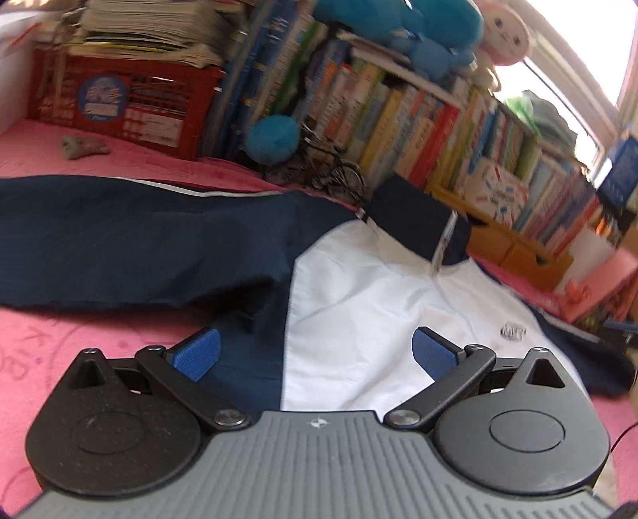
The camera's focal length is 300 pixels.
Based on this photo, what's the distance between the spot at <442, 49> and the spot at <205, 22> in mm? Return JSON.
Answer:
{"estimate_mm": 370}
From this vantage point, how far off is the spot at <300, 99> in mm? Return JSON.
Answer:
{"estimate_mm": 395}
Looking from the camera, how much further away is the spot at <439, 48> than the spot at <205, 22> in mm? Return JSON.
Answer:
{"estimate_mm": 102}
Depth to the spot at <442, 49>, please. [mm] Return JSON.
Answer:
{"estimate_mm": 376}
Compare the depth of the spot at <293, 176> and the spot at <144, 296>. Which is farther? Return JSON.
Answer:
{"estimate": "spot at <293, 176>"}
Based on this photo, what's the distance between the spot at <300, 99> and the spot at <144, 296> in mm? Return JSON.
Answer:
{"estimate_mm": 361}
